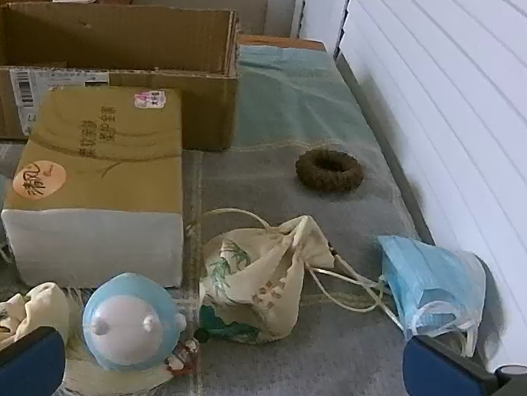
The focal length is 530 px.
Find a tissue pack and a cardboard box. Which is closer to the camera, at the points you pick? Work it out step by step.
Tissue pack: at (98, 189), depth ~ 26.4 cm
Cardboard box: at (92, 76), depth ~ 34.8 cm
Compare the depths: 26.4 < 34.8
Closer: tissue pack
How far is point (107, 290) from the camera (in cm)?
23.2
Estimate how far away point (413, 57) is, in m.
0.396
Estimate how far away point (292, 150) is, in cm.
40.1
